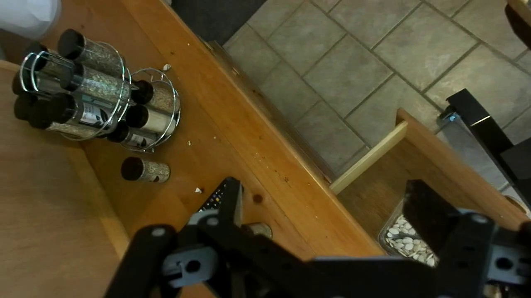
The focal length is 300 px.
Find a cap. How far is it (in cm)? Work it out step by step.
Location: (131, 164)
Edges: (132, 157), (132, 180)
Size in the image = 180 − 157 = 23 px
Actual size ≈ 4.3 cm
Depth = focal length × actual size / size in the image = 300 × 4.3 / 23 = 56.1 cm
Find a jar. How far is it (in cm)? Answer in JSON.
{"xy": [78, 49], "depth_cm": 46.6}
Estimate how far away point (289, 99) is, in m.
1.497
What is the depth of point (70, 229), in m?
0.575
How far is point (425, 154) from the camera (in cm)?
67.9
